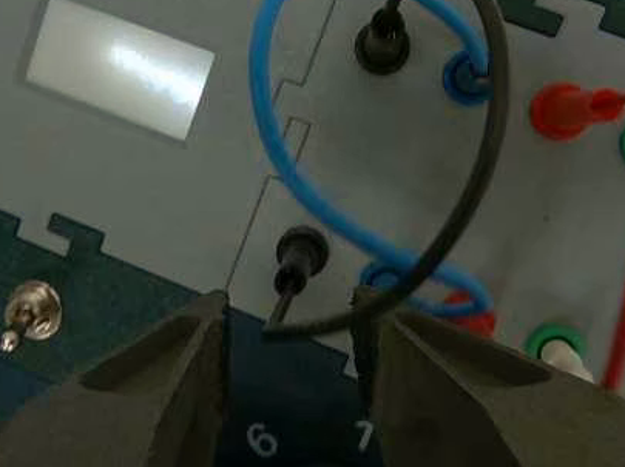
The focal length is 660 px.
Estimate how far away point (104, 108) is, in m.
0.18
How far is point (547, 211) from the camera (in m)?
0.16
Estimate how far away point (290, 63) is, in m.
0.17
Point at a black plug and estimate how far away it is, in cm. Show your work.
Pixel: (383, 37)
Opposite edges: (355, 41), (409, 41)
Size in the image = 409 - 355 = 54 px
Real size ≈ 1.3 cm
Depth = focal length * real size / size in the image = 660 * 1.3 / 54 = 15.9 cm
